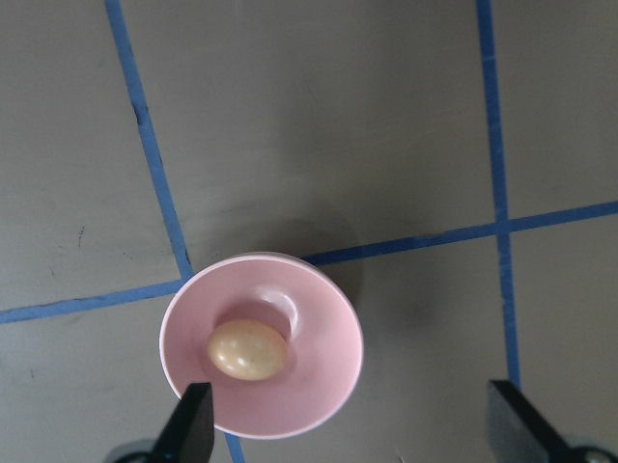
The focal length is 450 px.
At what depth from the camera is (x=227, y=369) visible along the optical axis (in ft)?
1.087

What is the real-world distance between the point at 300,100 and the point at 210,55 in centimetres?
6.8

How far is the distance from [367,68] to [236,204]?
132mm

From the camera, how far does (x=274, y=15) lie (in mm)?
295

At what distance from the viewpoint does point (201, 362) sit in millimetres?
327

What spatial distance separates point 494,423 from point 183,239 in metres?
0.253

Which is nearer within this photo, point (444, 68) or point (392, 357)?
point (444, 68)

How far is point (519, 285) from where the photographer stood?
346 mm

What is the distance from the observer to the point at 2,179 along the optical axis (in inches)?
12.61

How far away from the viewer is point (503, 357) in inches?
14.24

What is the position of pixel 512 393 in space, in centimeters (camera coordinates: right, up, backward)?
(6.0, -4.9, -13.3)

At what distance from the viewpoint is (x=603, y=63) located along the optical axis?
0.304m

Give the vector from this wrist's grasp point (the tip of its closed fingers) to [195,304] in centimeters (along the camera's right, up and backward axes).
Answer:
(-9.3, 0.8, -14.8)

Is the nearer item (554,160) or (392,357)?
(554,160)

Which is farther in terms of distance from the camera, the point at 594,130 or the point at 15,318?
the point at 15,318

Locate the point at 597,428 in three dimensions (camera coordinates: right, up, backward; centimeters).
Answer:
(24.4, -17.0, -38.1)

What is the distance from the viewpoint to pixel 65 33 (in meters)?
0.296

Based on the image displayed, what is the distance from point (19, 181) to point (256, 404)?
0.236 metres

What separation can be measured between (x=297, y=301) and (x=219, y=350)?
2.66 inches

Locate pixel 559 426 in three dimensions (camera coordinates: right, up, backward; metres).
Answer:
(0.210, -0.168, -0.380)

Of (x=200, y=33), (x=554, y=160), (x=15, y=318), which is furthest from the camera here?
(x=15, y=318)

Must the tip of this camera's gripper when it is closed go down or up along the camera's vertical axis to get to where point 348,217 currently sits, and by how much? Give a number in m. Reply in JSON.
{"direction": "up", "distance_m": 0.068}

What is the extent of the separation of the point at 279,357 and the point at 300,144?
0.159m

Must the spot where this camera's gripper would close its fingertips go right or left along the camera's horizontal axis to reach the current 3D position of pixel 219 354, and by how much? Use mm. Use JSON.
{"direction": "left", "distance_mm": 81}

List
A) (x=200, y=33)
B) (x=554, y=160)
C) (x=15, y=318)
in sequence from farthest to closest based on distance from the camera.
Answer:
(x=15, y=318), (x=554, y=160), (x=200, y=33)

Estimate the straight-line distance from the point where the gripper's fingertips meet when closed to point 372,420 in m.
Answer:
0.241

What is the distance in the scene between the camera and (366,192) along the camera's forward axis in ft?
1.068
